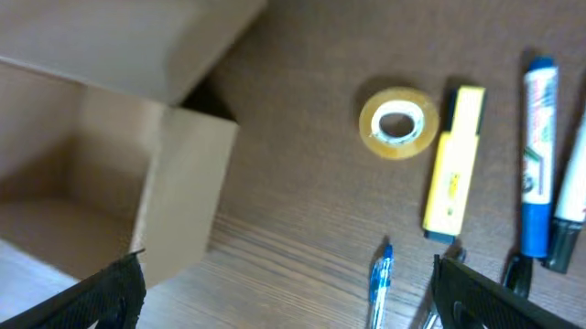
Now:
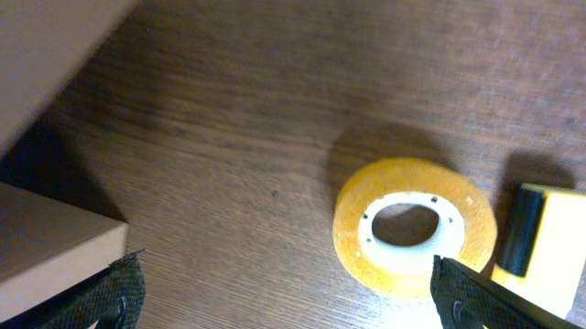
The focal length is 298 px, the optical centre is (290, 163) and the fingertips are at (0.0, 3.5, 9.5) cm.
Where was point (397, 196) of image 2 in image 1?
[390, 100]
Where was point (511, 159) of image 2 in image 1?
[448, 79]
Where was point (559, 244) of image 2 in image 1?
[465, 110]
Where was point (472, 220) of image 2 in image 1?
[427, 114]
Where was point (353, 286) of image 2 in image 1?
[367, 155]
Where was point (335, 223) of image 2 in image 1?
[359, 122]
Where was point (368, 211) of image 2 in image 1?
[376, 113]
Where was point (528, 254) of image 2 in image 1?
[453, 120]
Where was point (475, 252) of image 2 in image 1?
[429, 133]
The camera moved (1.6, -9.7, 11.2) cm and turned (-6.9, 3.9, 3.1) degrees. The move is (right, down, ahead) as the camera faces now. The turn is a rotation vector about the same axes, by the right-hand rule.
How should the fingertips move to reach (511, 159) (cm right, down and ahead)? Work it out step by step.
Match in image 1: (448, 79)
Lens distortion: small
Without the rotation = (448, 79) rotated by (6.9, -3.9, -3.1) degrees = (423, 34)
Shift in y = 34 − 159 = -125 px
Pixels from centre = 34 − 163 = -129 px
Depth = (focal length × move down − pixels from centre × move ahead) / shift = (298 × (-9.7) − (-129) × 11.2) / (-125) = (-2890.6 − (-1444.8)) / (-125) = -1445.8 / (-125) = 11.6 cm
Right of the camera = (x − centre x) × depth / focal length = (511 − 290) × 11.6 / 298 = 8.6 cm
Down from the camera = (y − centre y) × depth / focal length = (159 − 163) × 11.6 / 298 = -0.2 cm
Offset = (right, down, depth) − fingertips = (8.6, -0.2, 11.6) − (0.0, 3.5, 9.5) = (8.6, -3.7, 2.1) cm
Between the fingers? no
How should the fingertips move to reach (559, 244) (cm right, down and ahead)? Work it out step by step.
Match in image 1: (465, 110)
Lens distortion: small
Without the rotation = (465, 110) rotated by (6.9, -3.9, -3.1) degrees = (440, 66)
Shift in y = 66 − 244 = -178 px
Pixels from centre = 66 − 163 = -97 px
Depth = (focal length × move down − pixels from centre × move ahead) / shift = (298 × (-9.7) − (-97) × 11.2) / (-178) = (-2890.6 − (-1086.4)) / (-178) = -1804.2 / (-178) = 10.1 cm
Right of the camera = (x − centre x) × depth / focal length = (559 − 290) × 10.1 / 298 = 9.1 cm
Down from the camera = (y − centre y) × depth / focal length = (244 − 163) × 10.1 / 298 = 2.7 cm
Offset = (right, down, depth) − fingertips = (9.1, 2.7, 10.1) − (0.0, 3.5, 9.5) = (9.1, -0.8, 0.6) cm
Between the fingers? no
